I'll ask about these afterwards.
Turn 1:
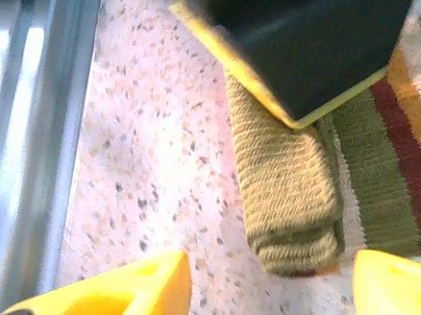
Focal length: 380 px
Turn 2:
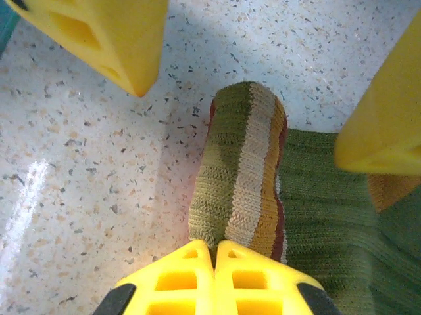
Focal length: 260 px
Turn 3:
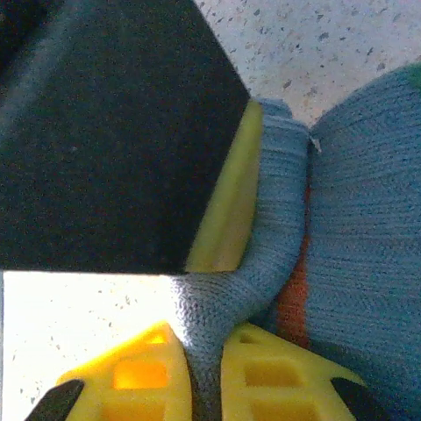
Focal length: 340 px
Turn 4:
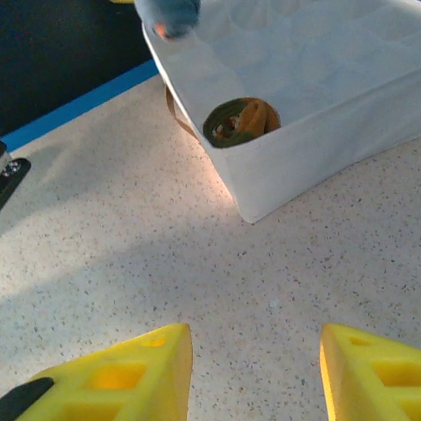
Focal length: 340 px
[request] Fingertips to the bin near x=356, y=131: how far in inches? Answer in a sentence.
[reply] The gap is 12.4 inches.
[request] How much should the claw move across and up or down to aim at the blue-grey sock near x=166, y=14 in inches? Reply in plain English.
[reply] 2.7 inches left and 3.7 inches up in the gripper's own frame.
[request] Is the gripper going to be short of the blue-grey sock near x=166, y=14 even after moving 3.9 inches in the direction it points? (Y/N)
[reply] Y
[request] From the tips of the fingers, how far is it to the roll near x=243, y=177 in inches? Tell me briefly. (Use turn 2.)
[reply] Around 1.2 inches, I'd say.
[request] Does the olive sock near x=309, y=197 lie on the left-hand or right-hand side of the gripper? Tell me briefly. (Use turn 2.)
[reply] Right for the olive sock near x=309, y=197.
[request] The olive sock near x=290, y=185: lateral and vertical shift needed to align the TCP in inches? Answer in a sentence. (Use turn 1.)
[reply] You'd go 0.2 inches right and 0.1 inches up.
